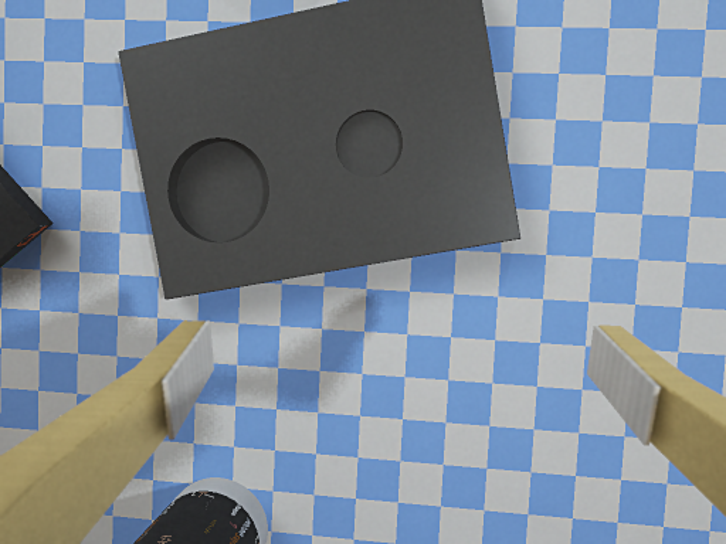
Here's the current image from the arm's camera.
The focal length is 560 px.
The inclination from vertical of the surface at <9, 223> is 79°.
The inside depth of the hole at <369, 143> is 0.4 centimeters.
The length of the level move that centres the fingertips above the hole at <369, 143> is 6.9 centimeters.
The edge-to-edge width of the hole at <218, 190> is 4.7 centimeters.
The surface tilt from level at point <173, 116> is 0°.
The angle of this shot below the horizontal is 84°.
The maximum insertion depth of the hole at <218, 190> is 1.0 centimeters.
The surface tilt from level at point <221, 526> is 90°.
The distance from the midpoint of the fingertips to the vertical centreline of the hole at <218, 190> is 9.6 centimeters.
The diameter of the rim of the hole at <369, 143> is 2.9 centimeters.
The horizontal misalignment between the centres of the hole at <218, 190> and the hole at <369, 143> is 7.0 centimeters.
